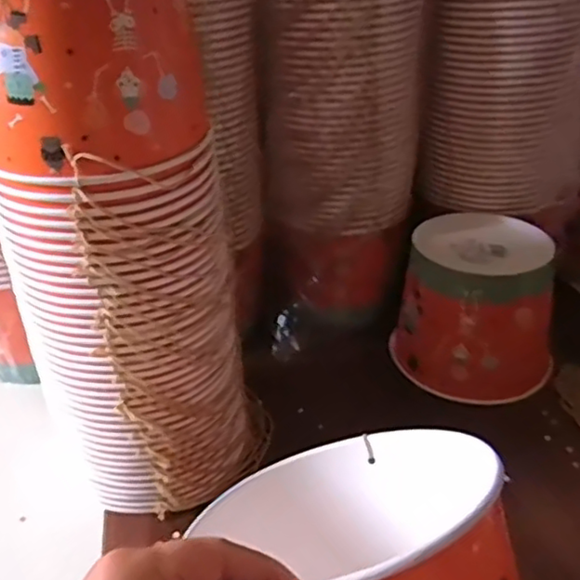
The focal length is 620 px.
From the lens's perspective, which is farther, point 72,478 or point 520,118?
point 520,118

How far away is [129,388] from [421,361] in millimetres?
315

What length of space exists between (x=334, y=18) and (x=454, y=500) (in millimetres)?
412

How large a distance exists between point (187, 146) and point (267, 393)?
324 millimetres

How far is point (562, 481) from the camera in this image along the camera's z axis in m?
0.560

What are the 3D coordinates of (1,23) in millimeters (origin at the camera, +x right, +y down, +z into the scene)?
(-160, -148, 330)

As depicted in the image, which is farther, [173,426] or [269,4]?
[269,4]

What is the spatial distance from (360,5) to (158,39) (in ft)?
0.826

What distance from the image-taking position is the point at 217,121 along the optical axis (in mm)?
580

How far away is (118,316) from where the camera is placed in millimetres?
411

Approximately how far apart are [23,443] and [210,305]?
272 mm

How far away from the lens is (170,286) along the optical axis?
0.424 meters

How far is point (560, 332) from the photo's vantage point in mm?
779

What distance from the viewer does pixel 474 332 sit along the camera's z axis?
1.992ft

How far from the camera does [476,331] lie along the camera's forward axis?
1.989 feet

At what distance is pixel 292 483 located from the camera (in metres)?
0.403

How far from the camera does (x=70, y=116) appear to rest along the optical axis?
1.147ft

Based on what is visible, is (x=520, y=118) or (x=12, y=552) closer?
(x=12, y=552)

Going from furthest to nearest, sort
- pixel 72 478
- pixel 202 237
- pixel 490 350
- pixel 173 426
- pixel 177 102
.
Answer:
1. pixel 490 350
2. pixel 72 478
3. pixel 173 426
4. pixel 202 237
5. pixel 177 102

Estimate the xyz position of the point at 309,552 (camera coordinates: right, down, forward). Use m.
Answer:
(0.011, 0.163, 0.400)

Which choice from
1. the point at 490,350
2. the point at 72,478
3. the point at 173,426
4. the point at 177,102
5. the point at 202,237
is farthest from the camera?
the point at 490,350

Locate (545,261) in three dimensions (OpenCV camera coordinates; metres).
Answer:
(0.235, -0.027, 0.598)

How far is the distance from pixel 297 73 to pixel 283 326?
0.886 feet
